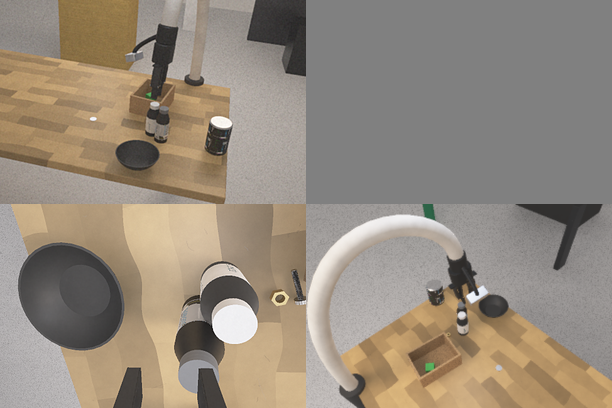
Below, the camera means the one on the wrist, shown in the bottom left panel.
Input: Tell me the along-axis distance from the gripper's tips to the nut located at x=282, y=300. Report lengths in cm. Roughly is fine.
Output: 14 cm
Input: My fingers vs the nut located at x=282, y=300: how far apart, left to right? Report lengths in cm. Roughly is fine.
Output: 13 cm to the right
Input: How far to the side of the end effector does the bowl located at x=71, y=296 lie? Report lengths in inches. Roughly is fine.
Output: 5 in to the left
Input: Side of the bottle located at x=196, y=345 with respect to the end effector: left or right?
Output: right
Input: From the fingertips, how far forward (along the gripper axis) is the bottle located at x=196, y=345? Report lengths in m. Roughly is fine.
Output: 0.06 m
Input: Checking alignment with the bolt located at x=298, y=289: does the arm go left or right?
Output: right
